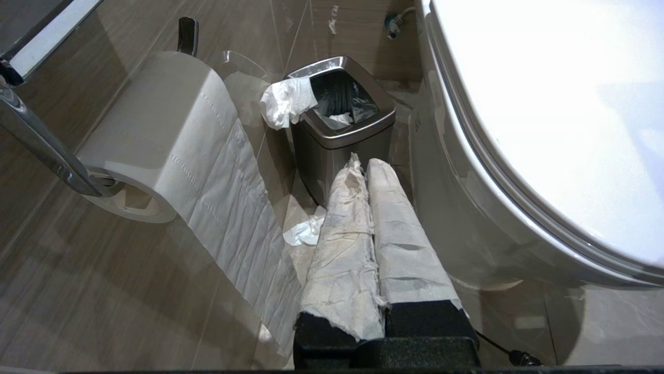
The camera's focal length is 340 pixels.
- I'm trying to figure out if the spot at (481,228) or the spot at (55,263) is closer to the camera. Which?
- The spot at (55,263)
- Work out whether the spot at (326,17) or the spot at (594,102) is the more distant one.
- The spot at (326,17)
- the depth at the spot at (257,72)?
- 58.3 cm
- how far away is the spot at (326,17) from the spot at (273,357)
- 92.2 cm
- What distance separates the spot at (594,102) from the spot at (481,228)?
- 21.3 cm
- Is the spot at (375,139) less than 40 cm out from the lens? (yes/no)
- No
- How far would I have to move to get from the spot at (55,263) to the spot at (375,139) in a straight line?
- 54.1 cm
